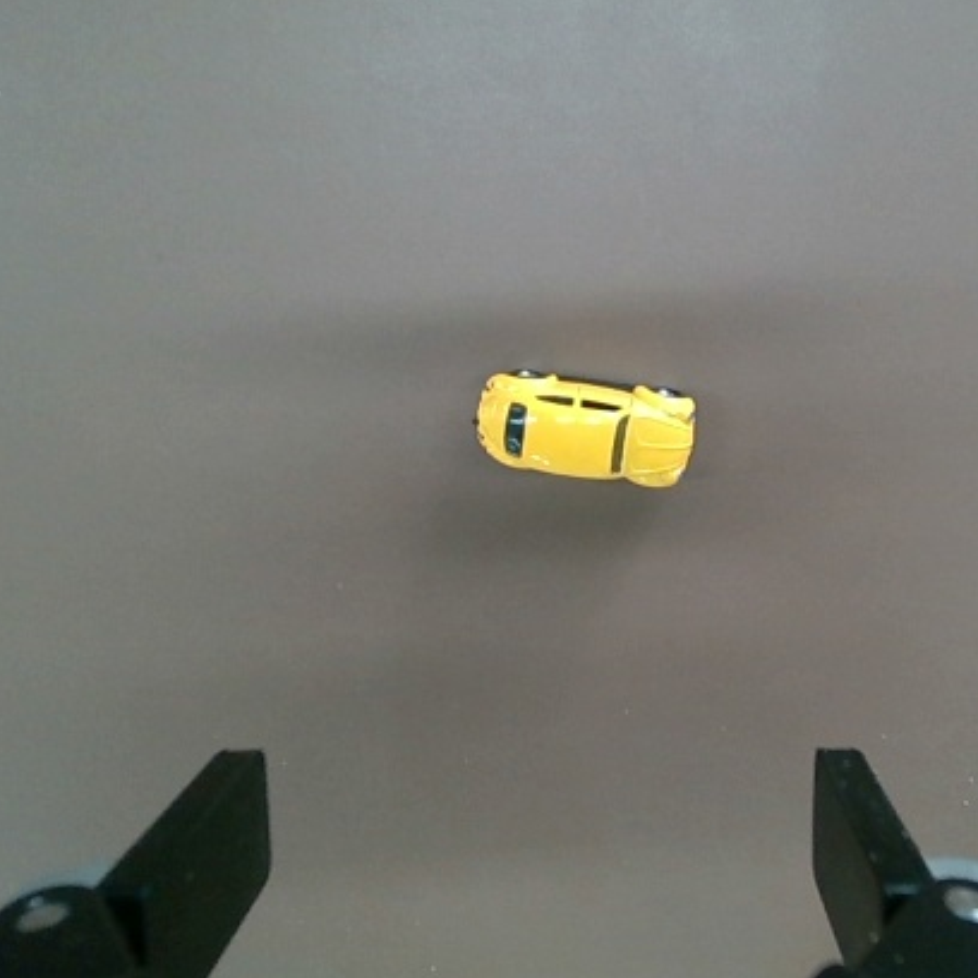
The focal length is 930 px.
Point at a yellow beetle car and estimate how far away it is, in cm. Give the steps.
Location: (564, 425)
Endpoints: (478, 412), (692, 441)
Size in pixels = √((692 − 478)² + (441 − 412)²) = 216 px
Actual size ≈ 10.4 cm
Distance = focal length × actual size / size in pixels = 930 × 10.4 / 216 = 44.8 cm
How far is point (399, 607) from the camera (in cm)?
49.5
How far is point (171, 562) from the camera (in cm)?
48.6
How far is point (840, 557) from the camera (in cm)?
49.1
